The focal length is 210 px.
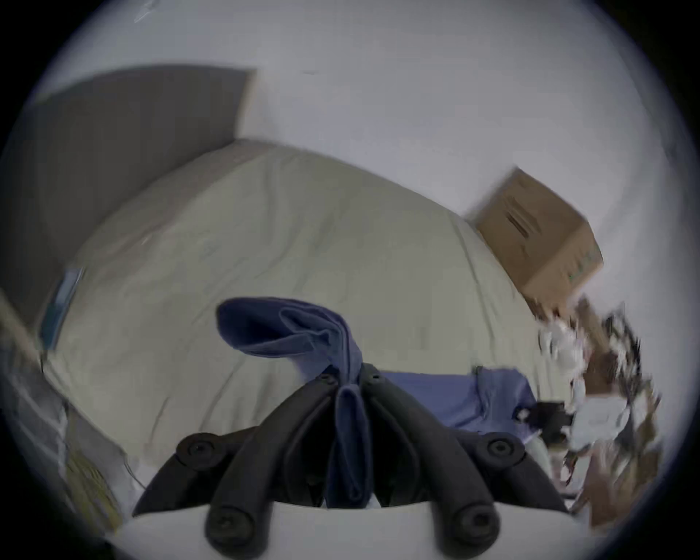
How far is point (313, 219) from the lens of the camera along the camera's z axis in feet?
1.695

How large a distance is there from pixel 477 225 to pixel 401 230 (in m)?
0.820

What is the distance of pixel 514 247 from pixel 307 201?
3.261ft

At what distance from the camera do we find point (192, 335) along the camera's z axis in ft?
0.770

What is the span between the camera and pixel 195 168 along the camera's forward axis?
1.784 feet

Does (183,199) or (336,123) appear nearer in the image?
(183,199)

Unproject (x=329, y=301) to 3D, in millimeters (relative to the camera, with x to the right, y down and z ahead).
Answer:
(-36, 35, 360)

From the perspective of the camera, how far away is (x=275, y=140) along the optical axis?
846 millimetres

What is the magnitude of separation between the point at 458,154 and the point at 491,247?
54.9cm

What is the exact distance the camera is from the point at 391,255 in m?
0.523

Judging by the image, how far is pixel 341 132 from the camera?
0.840 meters

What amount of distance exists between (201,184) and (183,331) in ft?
1.604

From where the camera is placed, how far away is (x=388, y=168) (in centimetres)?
97.9

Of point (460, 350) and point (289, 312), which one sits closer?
point (289, 312)

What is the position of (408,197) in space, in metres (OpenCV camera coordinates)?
(0.280, -0.406, 0.933)

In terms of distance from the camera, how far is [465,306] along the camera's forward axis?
487 millimetres

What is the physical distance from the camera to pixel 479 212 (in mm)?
1136

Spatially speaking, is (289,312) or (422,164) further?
(422,164)

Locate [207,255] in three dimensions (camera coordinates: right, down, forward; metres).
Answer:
(-0.269, -0.048, 0.331)

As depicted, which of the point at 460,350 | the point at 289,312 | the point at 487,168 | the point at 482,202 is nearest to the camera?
the point at 289,312

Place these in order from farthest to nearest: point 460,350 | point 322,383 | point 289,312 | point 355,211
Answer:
point 355,211, point 460,350, point 289,312, point 322,383

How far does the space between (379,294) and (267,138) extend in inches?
38.62

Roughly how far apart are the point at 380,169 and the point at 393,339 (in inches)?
36.99
